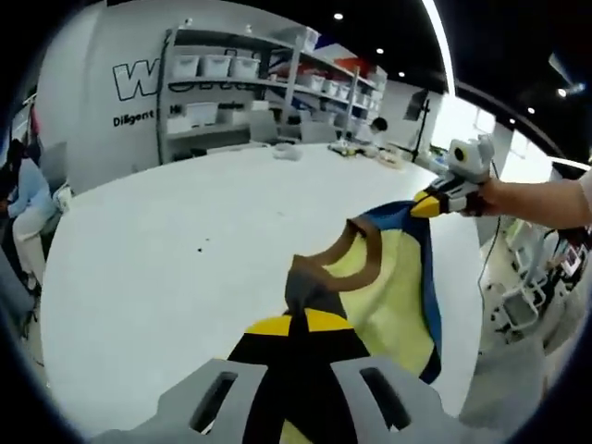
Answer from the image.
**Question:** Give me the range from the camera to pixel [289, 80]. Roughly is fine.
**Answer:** 194 cm or so.

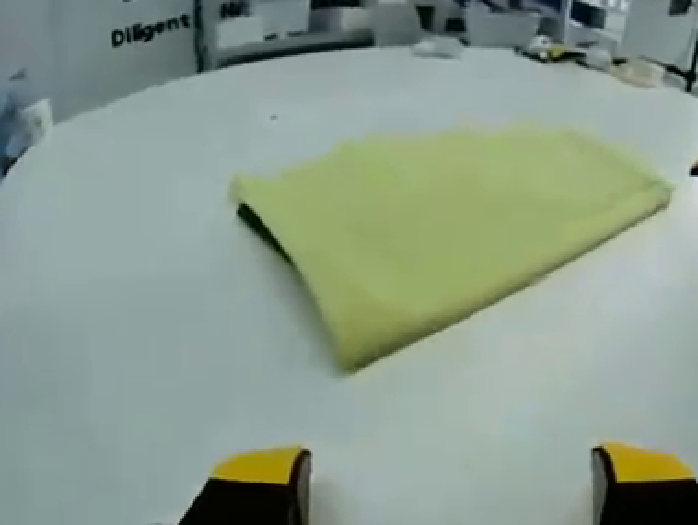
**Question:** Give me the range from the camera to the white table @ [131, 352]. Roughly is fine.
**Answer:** 19 cm or so.

